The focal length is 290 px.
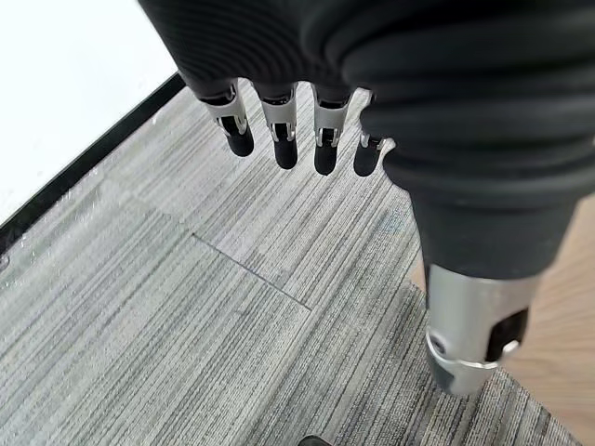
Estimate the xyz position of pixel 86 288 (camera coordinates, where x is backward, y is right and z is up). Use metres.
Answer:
(-0.531, -0.393, -0.088)

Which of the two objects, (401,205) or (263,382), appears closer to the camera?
(263,382)

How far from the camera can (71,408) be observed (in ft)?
1.475

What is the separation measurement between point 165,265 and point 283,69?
0.542 meters

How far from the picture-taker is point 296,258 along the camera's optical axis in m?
0.543

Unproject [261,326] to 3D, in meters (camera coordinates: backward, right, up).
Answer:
(-0.494, -0.071, -0.147)

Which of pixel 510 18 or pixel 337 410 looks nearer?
pixel 510 18

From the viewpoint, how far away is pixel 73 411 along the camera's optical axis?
448 mm

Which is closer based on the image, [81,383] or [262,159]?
[81,383]

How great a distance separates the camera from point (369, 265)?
533mm

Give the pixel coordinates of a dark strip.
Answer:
(84, 158)

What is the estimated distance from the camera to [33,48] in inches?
18.58

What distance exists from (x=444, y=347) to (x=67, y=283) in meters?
0.663

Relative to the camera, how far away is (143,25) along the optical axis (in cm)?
59.6

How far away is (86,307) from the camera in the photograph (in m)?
0.517

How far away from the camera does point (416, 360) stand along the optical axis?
1.522ft

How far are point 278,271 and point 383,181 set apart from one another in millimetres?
290

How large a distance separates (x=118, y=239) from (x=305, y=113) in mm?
492
